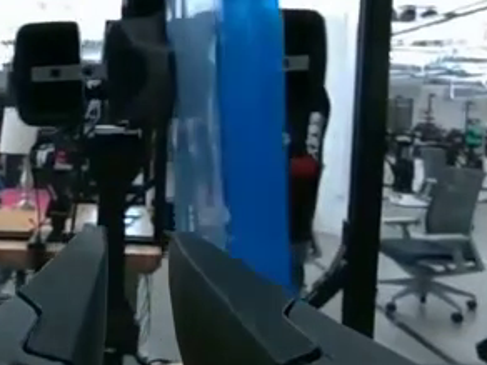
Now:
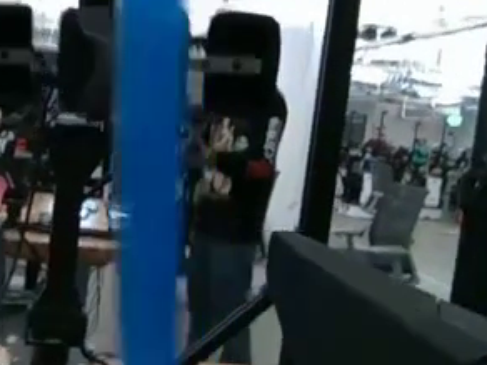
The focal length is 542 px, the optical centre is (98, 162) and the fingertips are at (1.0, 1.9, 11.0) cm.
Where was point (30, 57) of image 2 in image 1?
[80, 73]
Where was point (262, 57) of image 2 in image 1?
[309, 53]
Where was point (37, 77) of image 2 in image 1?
[86, 92]
